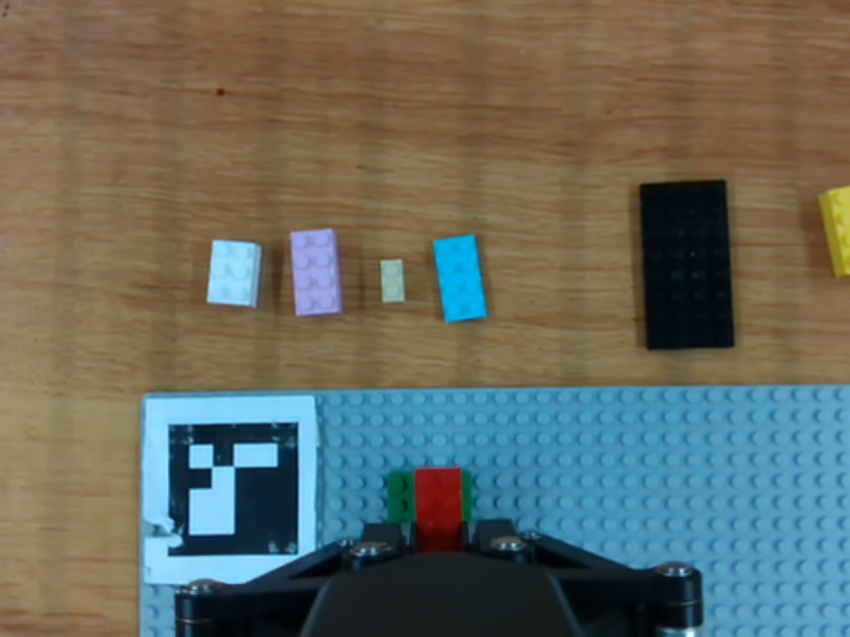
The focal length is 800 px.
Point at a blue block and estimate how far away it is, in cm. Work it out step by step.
Location: (455, 250)
Opposite edges: (453, 237), (466, 319)
Size in pixels = sqrt((466 - 453)^2 + (319 - 237)^2) = 83 px
Real size ≈ 3.2 cm
Distance from the camera = focal length * real size / size in pixels = 800 * 3.2 / 83 = 30.8 cm
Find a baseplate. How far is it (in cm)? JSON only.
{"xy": [797, 487], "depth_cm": 30.2}
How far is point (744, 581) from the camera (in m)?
0.301
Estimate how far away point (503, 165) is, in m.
0.314
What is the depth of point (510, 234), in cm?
31.3
